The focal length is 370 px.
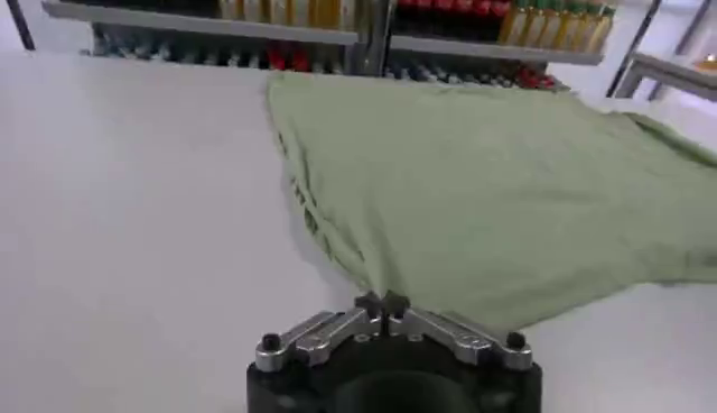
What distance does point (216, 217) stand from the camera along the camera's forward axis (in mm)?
281

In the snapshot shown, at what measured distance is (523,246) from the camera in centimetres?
30.0

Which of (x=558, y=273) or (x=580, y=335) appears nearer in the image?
(x=580, y=335)

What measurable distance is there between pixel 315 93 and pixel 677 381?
469 mm

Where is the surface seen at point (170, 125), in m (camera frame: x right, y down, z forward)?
(-0.199, -0.091, 0.387)

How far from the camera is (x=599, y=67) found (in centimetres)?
216.1

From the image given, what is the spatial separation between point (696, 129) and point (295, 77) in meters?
0.688

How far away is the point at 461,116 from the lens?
1.720 feet

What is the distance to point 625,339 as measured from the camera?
0.239 m

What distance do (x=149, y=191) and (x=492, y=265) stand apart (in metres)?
0.274

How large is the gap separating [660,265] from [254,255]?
327mm

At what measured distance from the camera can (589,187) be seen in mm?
404

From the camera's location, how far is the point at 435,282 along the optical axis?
10.06 inches

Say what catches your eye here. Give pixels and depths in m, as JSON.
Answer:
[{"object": "green fabric", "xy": [504, 191], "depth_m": 0.370}]

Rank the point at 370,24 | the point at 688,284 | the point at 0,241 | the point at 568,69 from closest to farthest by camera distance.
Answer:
the point at 0,241
the point at 688,284
the point at 370,24
the point at 568,69

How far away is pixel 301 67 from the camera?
1253 millimetres

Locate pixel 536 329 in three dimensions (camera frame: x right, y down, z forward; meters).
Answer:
(0.114, 0.076, 0.237)

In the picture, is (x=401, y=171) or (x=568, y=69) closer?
(x=401, y=171)
